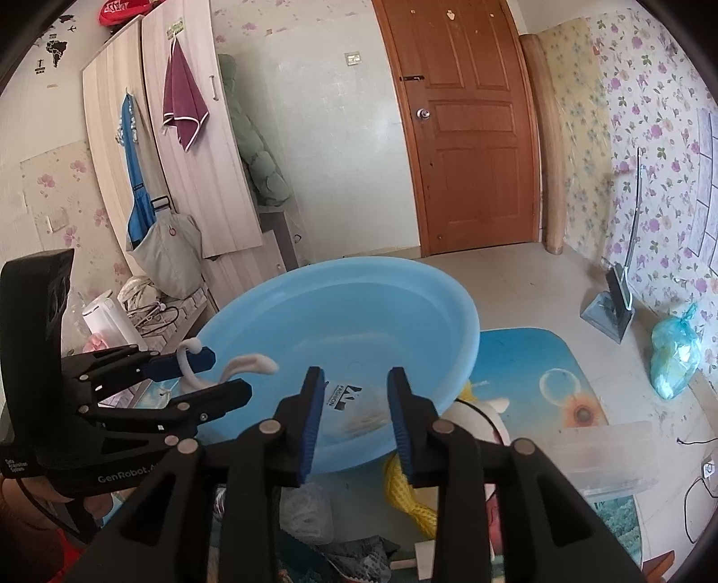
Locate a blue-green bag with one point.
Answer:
(676,354)

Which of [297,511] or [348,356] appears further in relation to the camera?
[348,356]

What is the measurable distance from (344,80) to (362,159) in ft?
1.568

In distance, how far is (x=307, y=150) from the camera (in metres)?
1.325

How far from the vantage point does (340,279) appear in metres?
0.313

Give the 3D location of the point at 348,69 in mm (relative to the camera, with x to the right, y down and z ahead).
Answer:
(-38, -1236, 1068)

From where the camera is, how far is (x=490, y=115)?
1.168m

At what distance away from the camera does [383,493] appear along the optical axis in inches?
6.65

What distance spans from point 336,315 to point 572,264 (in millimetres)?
1647

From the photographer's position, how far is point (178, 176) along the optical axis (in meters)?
0.745

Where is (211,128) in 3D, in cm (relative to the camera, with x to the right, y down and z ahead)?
(-45.3, -54.7, 65.2)

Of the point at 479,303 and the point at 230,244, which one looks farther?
the point at 479,303

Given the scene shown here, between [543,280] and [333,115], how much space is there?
1.425 m

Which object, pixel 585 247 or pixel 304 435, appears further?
pixel 585 247

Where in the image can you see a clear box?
(606, 458)

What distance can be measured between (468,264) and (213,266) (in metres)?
1.329

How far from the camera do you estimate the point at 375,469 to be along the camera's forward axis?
0.188 meters

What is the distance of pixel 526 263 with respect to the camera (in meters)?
1.390

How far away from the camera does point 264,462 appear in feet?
0.201

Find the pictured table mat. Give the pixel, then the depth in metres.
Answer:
(539, 359), 0.241 metres
